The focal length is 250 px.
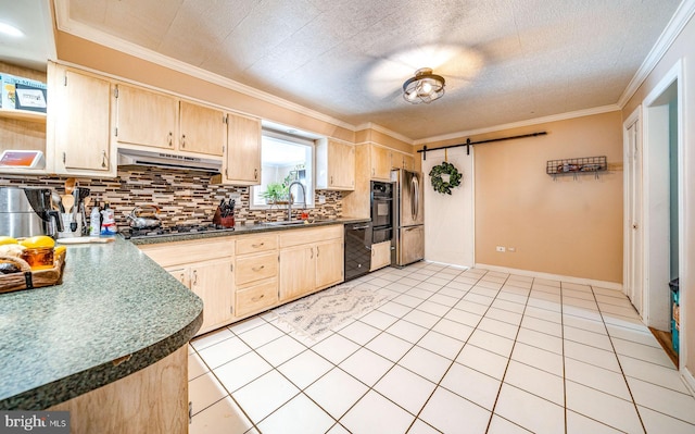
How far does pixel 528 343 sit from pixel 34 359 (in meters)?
2.81

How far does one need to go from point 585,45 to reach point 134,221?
13.6ft

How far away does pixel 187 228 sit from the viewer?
239 cm

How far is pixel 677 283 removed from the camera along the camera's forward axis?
6.56 feet

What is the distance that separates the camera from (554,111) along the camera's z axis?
3.68 m

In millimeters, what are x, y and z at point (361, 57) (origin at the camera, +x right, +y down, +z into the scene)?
(125, -1476, 2352)

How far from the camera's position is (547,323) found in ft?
8.15

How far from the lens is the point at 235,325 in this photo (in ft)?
8.01

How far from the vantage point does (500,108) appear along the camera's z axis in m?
3.56

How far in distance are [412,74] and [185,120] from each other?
90.5 inches

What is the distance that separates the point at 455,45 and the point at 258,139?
85.3 inches

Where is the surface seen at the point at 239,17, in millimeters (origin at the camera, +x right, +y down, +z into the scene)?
(-796, -1463, 1873)

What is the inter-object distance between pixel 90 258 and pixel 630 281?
5093mm

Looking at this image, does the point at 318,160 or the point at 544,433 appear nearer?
the point at 544,433

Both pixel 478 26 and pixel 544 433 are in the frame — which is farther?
pixel 478 26

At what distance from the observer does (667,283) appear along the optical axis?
241 cm

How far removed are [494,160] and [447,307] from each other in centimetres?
284

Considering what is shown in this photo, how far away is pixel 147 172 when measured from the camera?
241 centimetres

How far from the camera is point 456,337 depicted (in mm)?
2234

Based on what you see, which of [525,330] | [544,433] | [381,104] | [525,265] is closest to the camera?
[544,433]

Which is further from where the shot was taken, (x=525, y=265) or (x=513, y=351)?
(x=525, y=265)

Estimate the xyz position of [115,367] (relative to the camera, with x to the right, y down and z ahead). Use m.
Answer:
(-0.41, 0.27, 0.45)

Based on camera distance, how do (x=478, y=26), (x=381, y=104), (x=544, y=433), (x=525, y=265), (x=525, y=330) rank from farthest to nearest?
(x=525, y=265)
(x=381, y=104)
(x=525, y=330)
(x=478, y=26)
(x=544, y=433)
